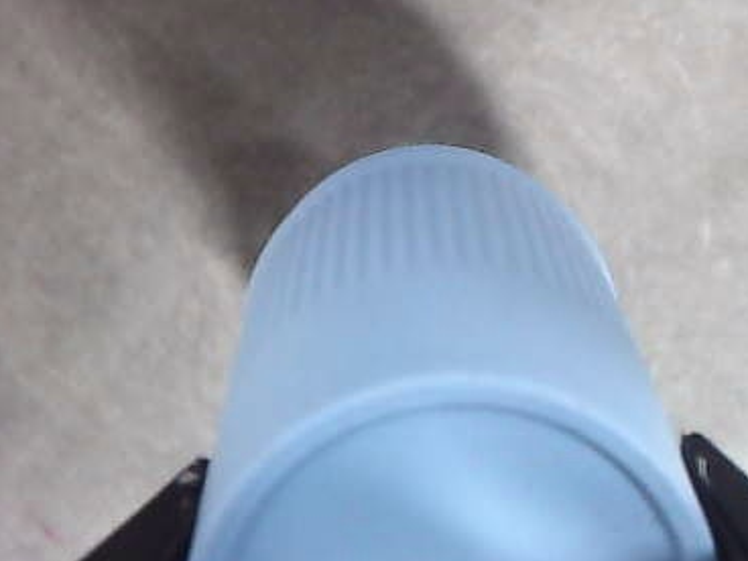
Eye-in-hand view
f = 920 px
Question: What is the lateral distance, with direction, from the gripper tips to the light blue ribbed cup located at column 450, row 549, in cm?
Answer: left 0.1 cm

